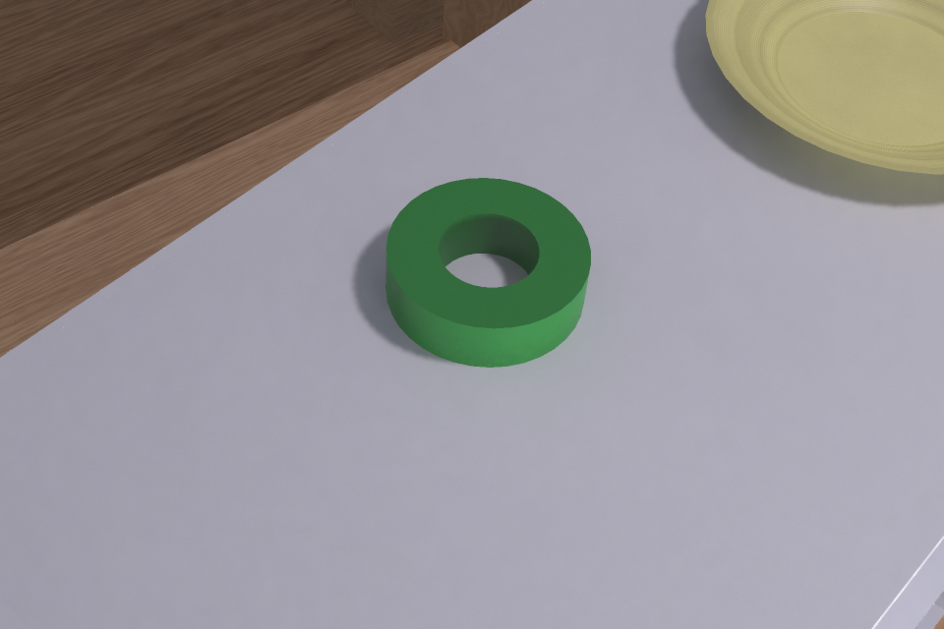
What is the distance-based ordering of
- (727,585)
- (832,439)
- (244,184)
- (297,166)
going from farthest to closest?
(244,184) > (297,166) > (832,439) > (727,585)

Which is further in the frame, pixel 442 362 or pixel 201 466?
pixel 442 362

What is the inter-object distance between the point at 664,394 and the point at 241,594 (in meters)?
0.14

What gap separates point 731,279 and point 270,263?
0.500 feet

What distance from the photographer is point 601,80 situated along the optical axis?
0.52 metres

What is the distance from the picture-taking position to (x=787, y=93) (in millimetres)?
515

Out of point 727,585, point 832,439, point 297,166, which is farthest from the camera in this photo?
point 297,166

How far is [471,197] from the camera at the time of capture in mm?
451

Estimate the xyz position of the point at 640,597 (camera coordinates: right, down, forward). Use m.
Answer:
(0.047, 0.078, 0.381)

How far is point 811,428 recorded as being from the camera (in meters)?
0.42

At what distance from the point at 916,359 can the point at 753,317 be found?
0.05 m

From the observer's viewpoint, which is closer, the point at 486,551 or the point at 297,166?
the point at 486,551

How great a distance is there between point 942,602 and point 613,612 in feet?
1.84

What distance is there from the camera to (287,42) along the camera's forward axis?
2.58 metres

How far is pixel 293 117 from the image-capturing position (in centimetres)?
114.4

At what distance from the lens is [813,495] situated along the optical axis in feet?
1.33

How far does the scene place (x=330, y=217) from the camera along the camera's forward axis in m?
0.47

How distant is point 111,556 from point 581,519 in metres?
0.13

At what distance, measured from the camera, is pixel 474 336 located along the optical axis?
41.9 cm

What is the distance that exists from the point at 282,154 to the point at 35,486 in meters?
0.74

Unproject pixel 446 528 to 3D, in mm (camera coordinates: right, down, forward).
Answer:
(-7, 61, 392)

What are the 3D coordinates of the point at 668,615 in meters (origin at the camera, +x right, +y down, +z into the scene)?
(0.054, 0.082, 0.378)
